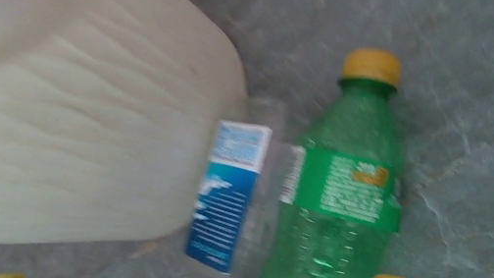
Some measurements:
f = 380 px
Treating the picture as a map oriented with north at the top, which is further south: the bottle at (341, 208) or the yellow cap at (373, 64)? the bottle
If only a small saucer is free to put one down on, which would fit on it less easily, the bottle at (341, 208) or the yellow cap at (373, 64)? the bottle
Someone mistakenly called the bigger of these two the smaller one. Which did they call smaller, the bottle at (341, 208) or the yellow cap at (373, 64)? the bottle
